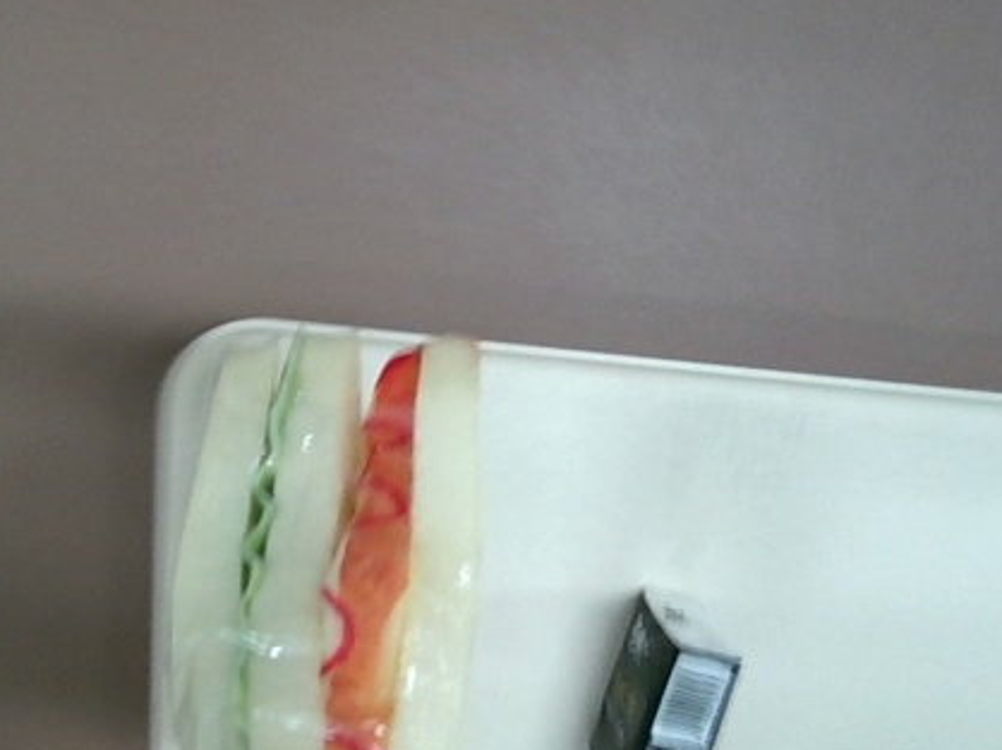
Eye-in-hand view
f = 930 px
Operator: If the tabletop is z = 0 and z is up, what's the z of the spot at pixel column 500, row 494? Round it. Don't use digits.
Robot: zero centimetres
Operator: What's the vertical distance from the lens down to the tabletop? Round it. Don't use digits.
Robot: thirty-four centimetres
